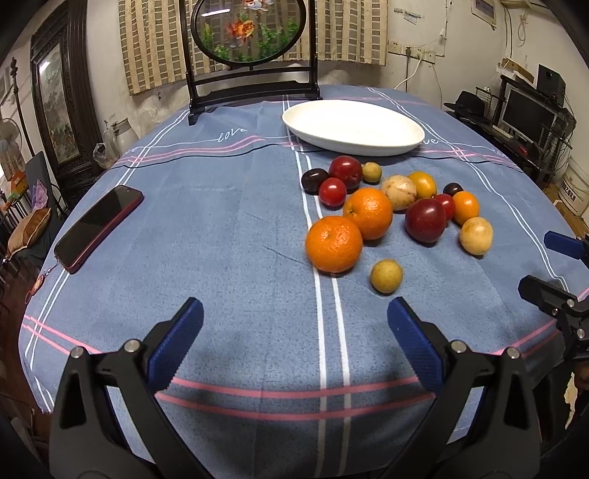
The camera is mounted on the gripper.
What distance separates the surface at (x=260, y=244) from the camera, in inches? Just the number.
7.8

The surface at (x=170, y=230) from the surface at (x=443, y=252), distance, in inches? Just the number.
11.0

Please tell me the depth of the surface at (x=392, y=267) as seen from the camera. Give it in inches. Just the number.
6.0

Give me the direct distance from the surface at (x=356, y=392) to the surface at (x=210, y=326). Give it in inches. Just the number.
4.2

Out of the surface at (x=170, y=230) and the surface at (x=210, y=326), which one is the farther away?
surface at (x=170, y=230)

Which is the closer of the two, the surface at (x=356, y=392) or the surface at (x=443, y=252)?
surface at (x=356, y=392)

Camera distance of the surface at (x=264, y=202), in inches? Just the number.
9.4

